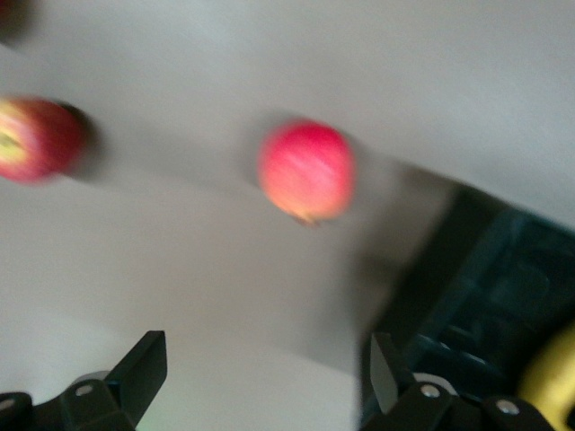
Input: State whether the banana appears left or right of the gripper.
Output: Hmm, right.
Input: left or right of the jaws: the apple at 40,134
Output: From what I can see, left.
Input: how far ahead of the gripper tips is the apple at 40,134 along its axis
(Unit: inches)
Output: 5.2 in or so.
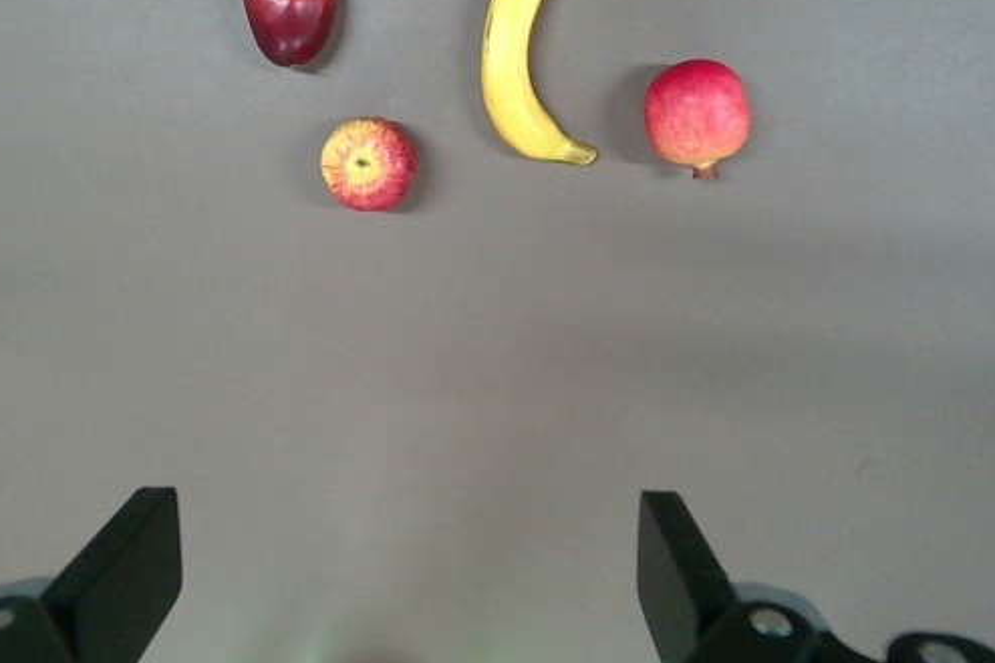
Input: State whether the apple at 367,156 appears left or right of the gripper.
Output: Hmm, left.
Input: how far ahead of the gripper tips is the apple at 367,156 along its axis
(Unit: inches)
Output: 16.4 in or so.
